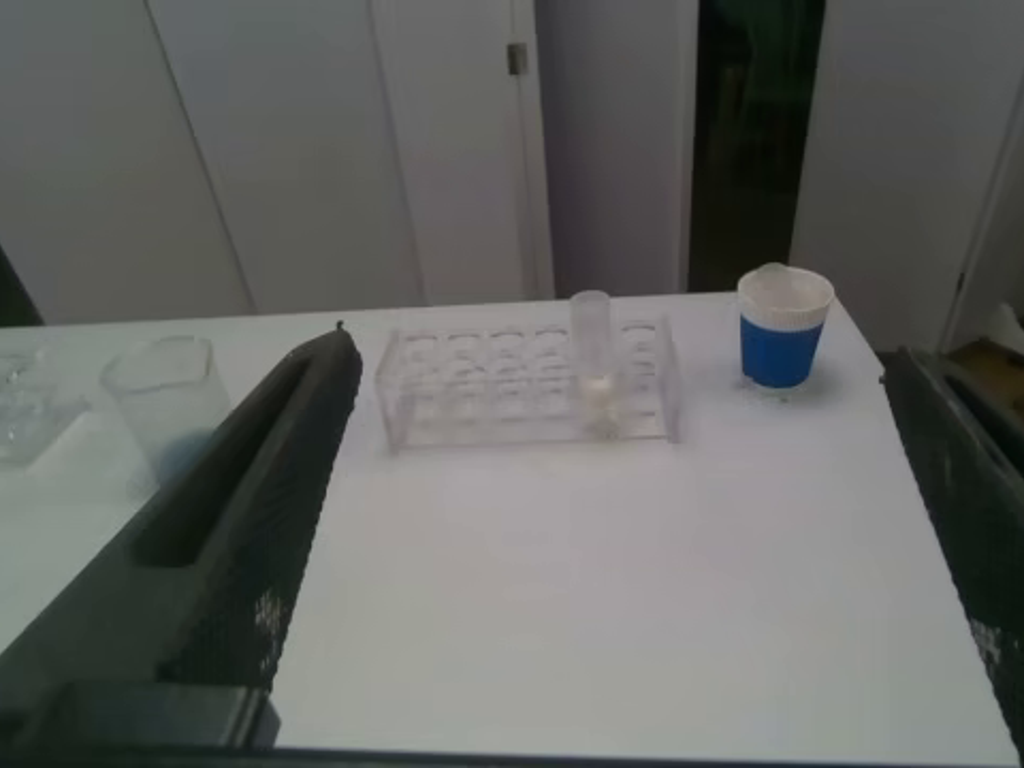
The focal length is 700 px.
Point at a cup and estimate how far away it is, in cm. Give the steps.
Pixel: (786, 295)
Edge pixels: (762, 387), (792, 267)
Span in pixels = √((792 − 762)² + (387 − 267)²) = 124 px
Real span ≈ 10.4 cm
Depth = focal length × real span / span in pixels = 700 × 10.4 / 124 = 58.7 cm
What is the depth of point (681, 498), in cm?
51.2
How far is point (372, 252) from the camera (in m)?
1.506
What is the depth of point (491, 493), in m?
0.526
